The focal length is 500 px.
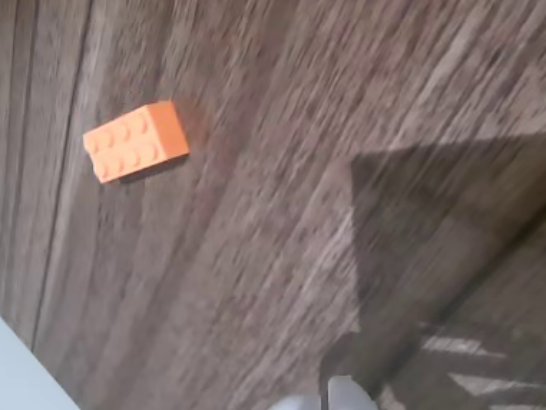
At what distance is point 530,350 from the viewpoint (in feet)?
0.358

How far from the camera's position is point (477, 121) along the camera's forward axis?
0.341ft

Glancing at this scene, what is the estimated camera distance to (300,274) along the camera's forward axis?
0.142 m

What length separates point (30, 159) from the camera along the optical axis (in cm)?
21.0

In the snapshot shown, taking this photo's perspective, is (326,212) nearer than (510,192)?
No

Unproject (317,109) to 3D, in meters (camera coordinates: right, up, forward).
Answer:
(0.011, 0.024, 0.125)

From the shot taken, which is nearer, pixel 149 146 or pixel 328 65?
pixel 328 65

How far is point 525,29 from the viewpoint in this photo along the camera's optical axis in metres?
0.095

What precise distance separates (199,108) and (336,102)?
0.046 meters

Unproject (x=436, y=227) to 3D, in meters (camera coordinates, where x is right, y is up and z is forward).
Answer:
(0.038, -0.005, 0.115)

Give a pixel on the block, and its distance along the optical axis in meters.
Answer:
[138,142], 0.151 meters

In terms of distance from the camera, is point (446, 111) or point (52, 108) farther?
point (52, 108)

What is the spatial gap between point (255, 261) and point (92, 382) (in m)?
0.131

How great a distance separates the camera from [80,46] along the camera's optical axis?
0.171m

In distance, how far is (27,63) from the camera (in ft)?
0.630

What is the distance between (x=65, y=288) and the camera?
222 mm

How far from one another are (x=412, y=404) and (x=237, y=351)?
0.060 meters

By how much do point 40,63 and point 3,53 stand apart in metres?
0.025
